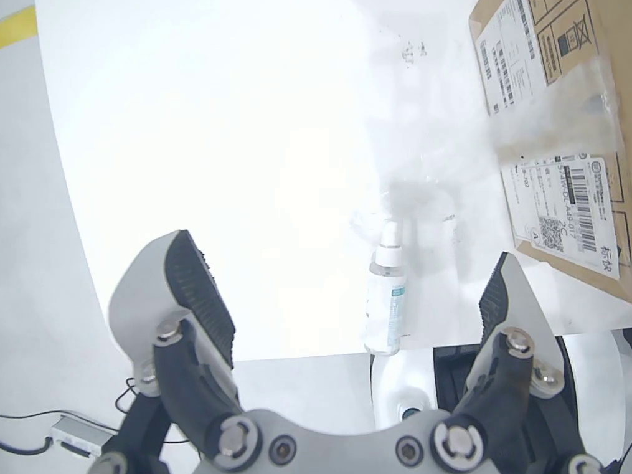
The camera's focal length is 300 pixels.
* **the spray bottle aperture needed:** 39 millimeters.
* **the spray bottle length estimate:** 140 millimeters.
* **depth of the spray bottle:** 295 millimeters.
